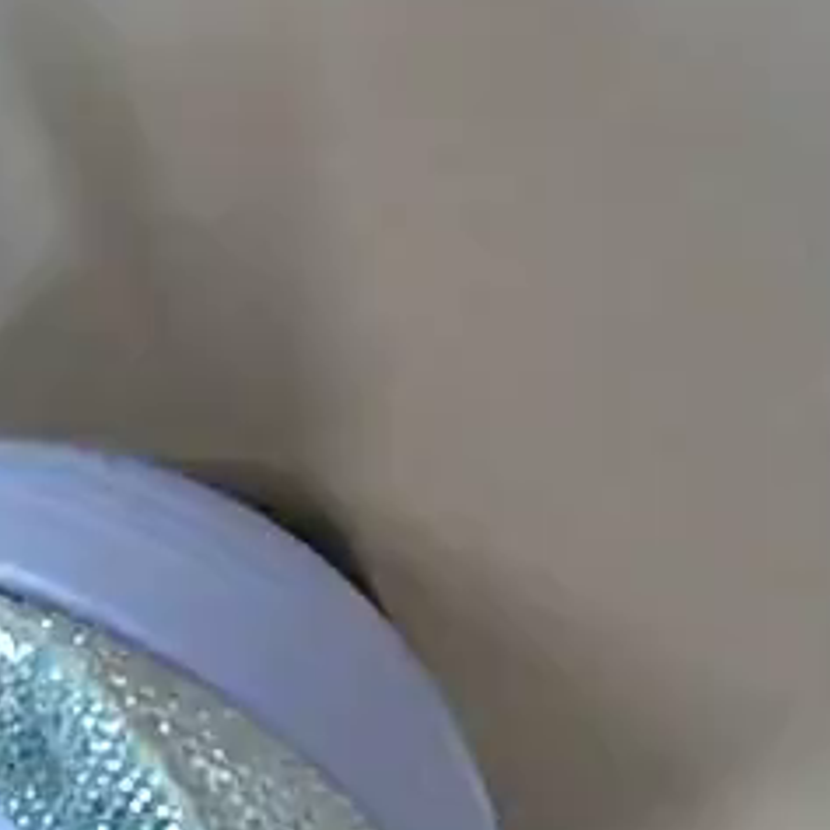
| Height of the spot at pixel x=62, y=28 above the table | 0.0 in |
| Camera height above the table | 5.7 in |
